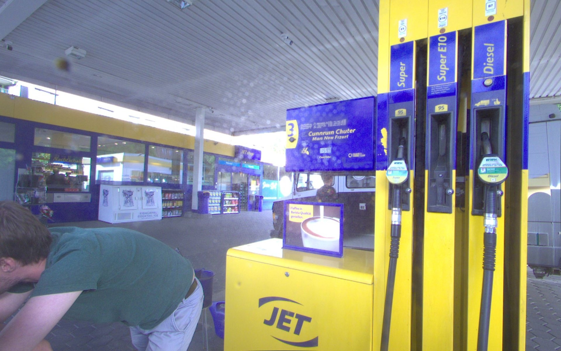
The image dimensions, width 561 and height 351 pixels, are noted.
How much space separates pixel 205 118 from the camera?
41.4 ft

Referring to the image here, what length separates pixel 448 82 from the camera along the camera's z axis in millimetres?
1262

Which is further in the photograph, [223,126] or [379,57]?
[223,126]

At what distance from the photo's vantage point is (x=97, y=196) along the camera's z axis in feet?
32.2

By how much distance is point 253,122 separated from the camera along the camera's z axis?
15015mm

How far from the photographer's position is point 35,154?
28.2ft

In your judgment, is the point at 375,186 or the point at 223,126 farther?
the point at 223,126

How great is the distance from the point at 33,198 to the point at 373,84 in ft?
31.0

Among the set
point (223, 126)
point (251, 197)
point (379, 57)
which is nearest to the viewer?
point (379, 57)

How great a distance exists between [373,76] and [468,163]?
49 cm

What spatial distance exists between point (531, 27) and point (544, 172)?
20.0 inches

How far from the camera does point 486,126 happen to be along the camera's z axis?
1407mm

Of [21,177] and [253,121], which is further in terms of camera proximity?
[253,121]

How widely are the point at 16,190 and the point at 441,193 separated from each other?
1060cm

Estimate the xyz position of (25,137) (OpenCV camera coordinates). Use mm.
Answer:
(-7317, -1179, 8211)

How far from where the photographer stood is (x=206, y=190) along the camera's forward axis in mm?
13359

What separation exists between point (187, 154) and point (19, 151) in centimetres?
579

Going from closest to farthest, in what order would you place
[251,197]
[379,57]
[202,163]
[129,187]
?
[379,57], [129,187], [202,163], [251,197]

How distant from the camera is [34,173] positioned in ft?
25.9

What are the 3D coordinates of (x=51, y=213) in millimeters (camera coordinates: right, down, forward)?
(-6239, 859, 7806)

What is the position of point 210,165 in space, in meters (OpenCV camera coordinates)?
(-5.09, -1.09, 20.84)

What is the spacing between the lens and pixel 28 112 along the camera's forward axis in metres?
8.20

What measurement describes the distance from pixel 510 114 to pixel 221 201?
44.6 feet
